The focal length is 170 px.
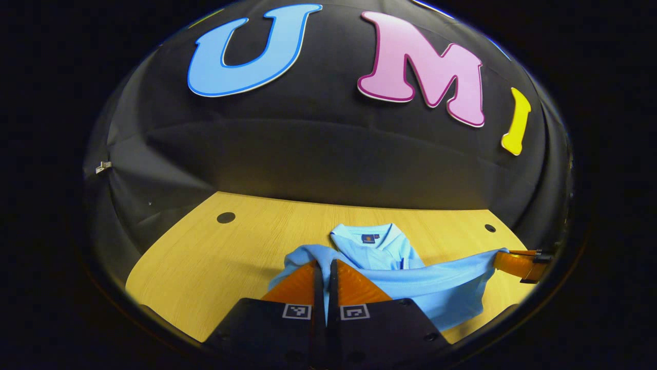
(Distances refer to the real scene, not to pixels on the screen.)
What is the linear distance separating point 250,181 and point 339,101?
31.9 centimetres

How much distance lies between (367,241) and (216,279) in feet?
1.053

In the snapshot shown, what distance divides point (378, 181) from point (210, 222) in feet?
1.472

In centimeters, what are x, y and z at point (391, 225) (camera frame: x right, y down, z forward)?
(15.7, 10.6, 36.9)

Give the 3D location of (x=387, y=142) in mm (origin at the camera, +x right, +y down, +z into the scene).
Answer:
(126, -106, 315)

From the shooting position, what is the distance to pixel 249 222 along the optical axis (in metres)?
0.370

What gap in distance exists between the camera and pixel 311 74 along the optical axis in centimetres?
23.3

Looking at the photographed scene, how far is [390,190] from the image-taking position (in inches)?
15.40

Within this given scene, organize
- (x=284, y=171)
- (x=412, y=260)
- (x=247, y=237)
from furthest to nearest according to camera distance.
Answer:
(x=284, y=171) > (x=247, y=237) > (x=412, y=260)

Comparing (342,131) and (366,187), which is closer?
(342,131)

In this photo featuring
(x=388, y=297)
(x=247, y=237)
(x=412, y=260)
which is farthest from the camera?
(x=247, y=237)

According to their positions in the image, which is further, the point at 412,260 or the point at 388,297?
the point at 412,260

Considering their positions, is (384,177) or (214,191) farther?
(214,191)

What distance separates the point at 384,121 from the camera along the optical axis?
0.286 meters

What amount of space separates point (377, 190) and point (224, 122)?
411 millimetres

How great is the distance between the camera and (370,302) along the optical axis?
2.51 inches

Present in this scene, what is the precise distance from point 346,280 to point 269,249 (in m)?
0.254

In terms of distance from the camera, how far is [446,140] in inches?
11.40

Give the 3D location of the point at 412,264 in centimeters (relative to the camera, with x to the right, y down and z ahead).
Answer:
(16.5, 17.0, 25.1)

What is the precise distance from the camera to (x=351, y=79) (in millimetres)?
238

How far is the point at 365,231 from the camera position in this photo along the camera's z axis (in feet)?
1.176

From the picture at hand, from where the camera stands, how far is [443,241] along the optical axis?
308 mm

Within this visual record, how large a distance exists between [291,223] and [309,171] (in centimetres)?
15.0
